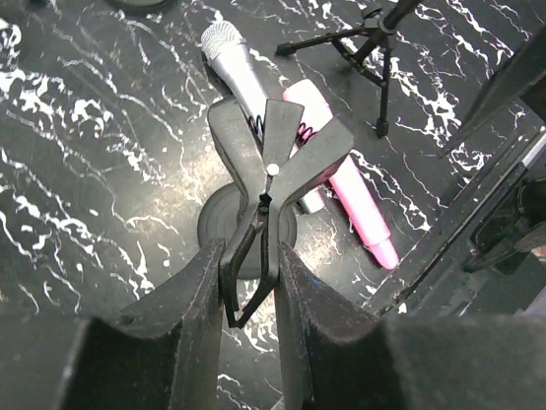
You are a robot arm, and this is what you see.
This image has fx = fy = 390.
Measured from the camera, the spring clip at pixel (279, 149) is 17 cm away.
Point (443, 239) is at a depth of 49 cm.
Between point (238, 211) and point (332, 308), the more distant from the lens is point (238, 211).
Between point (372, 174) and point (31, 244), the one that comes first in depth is point (31, 244).
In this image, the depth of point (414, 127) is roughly 50 cm.
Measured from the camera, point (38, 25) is 41 cm away.
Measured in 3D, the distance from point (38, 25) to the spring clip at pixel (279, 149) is 40 cm.
